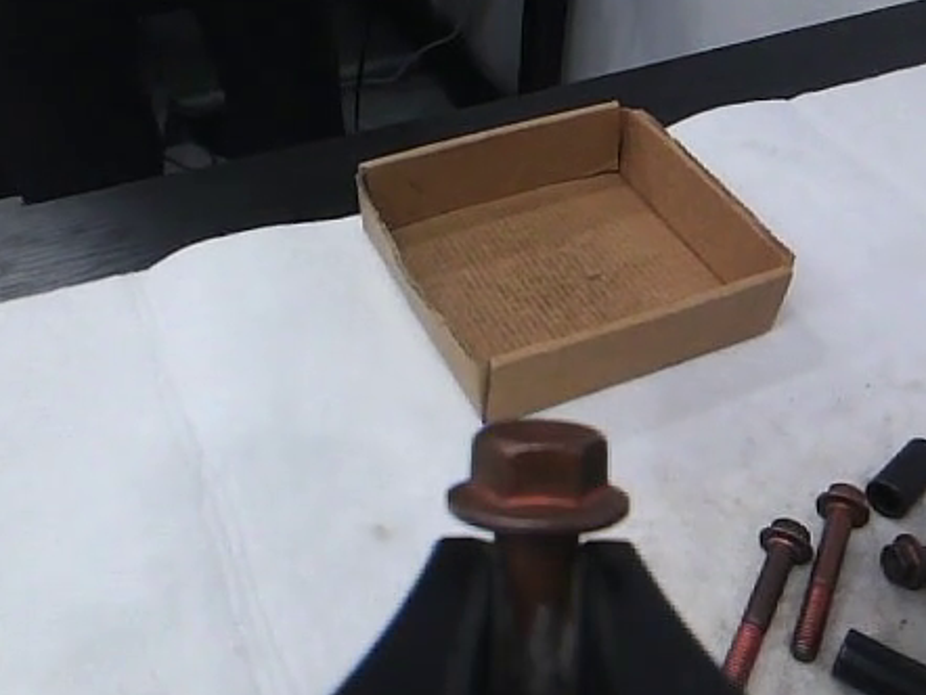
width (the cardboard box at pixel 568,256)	167 millimetres
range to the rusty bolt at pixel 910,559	384 millimetres
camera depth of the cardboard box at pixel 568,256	523 millimetres
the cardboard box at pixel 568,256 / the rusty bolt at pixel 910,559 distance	219 millimetres
